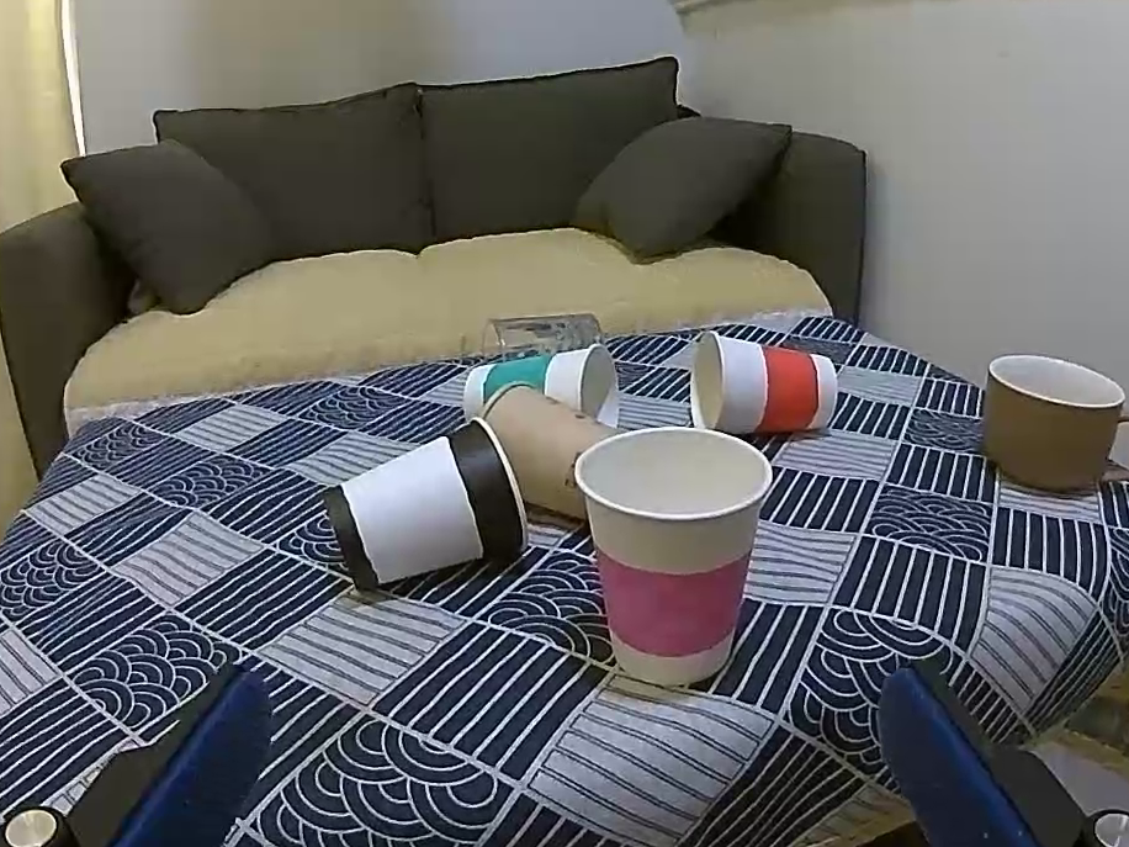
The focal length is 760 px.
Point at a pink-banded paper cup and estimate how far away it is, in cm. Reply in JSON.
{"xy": [661, 612], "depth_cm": 28.9}
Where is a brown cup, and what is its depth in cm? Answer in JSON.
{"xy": [1051, 411], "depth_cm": 40.4}
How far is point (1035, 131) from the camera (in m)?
0.752
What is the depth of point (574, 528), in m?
0.428
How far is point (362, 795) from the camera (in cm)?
25.7
